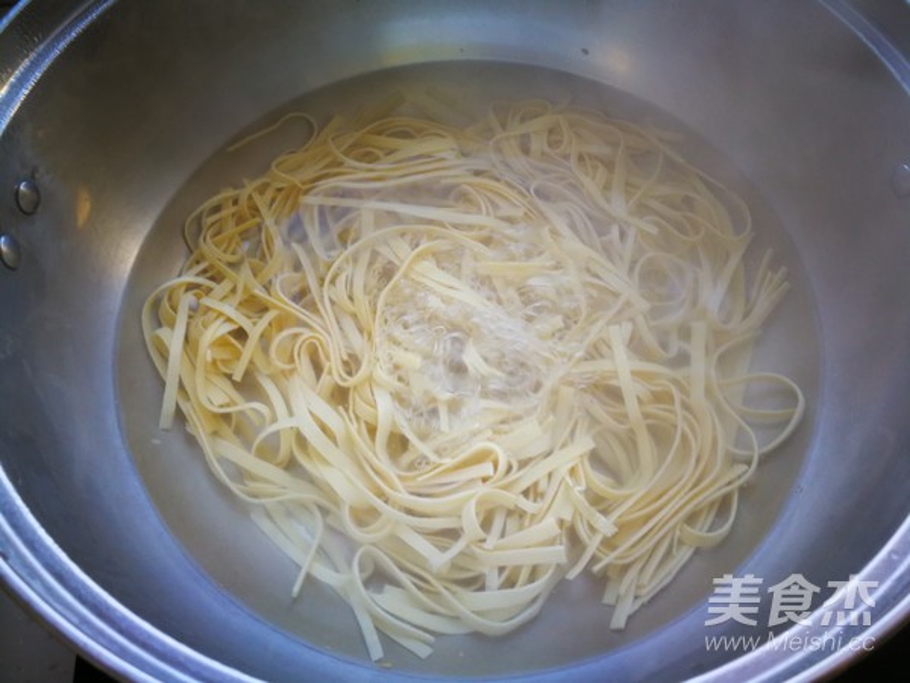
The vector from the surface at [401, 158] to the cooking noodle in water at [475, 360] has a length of 4 in.
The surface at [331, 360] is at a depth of 17 in.
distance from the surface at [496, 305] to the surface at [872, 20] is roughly 6 in
